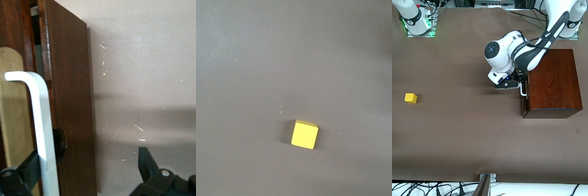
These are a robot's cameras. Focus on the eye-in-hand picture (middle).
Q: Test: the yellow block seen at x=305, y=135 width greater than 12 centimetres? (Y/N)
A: N
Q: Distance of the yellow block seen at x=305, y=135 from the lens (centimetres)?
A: Roughly 54 centimetres.
